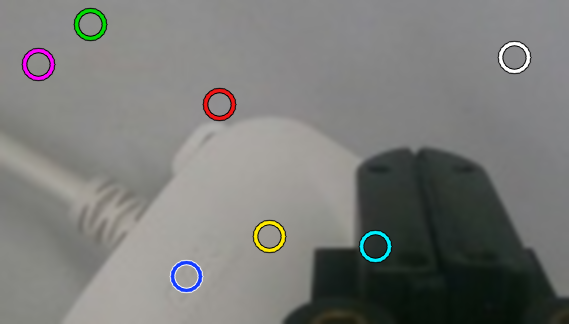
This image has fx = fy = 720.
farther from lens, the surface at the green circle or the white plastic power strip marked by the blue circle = surface at the green circle
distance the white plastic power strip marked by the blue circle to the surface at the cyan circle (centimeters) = 5.5
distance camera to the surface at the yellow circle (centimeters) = 13.0
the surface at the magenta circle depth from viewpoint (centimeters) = 18.0
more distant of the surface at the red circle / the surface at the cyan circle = surface at the red circle
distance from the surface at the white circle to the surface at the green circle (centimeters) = 10.6
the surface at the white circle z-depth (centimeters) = 17.6
